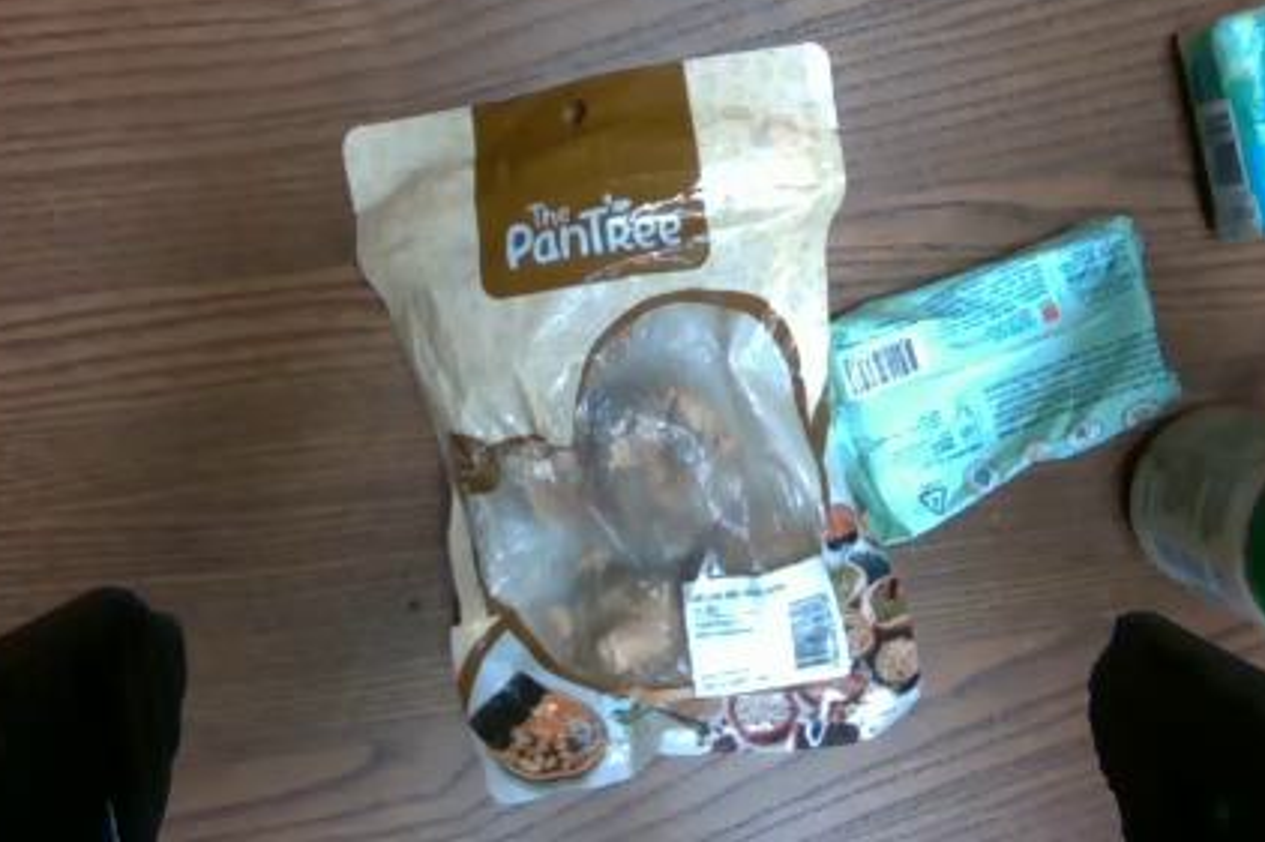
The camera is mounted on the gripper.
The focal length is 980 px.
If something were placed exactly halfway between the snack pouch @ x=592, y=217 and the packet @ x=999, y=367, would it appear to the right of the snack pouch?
Yes.
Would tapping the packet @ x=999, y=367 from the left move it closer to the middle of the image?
No.
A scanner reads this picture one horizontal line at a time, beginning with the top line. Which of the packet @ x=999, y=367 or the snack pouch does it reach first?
The snack pouch.
